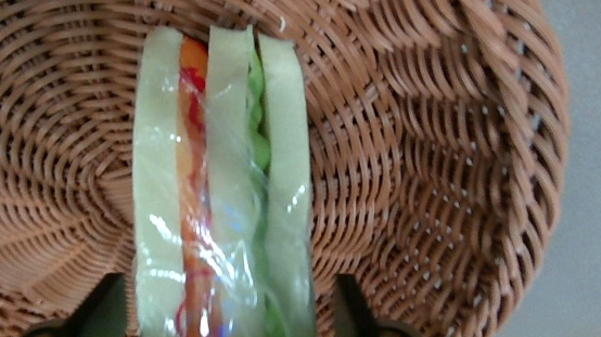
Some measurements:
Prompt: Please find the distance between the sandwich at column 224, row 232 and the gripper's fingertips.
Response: 0.059 m.

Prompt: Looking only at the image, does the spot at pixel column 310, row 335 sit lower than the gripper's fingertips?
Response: Yes.

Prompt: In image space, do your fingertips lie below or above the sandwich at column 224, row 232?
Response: Below.

